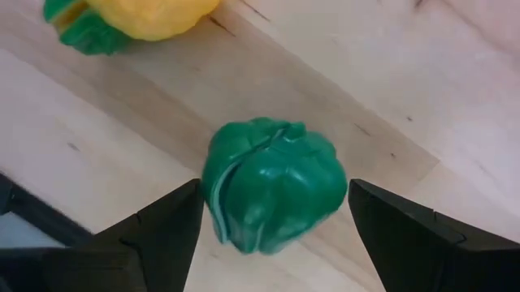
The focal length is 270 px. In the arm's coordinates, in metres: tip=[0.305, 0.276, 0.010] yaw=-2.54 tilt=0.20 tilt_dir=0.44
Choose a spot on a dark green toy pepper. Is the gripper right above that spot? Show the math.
Dark green toy pepper: pixel (273, 189)
Where the gripper would land: (283, 190)
Offset right in the image ≈ -0.001 m
Offset up in the image ≈ 0.011 m
Image right, in the arm's axes = (cos(yaw), sin(yaw)) = (cos(-2.54), sin(-2.54)) = (-0.824, -0.566)
Image up, in the arm's axes = (-sin(yaw), cos(yaw)) = (0.566, -0.824)
Move = offset right × image right + offset up × image up = -0.001 × (-0.824, -0.566) + 0.011 × (0.566, -0.824) = (0.007, -0.008) m
New position = tip + move = (0.305, 0.276) + (0.007, -0.008) = (0.312, 0.268) m
Length of the move = √(0.007² + (-0.008)²) = 0.011 m
Lined up (within 0.02 m)? 0.011 < 0.02, so yes
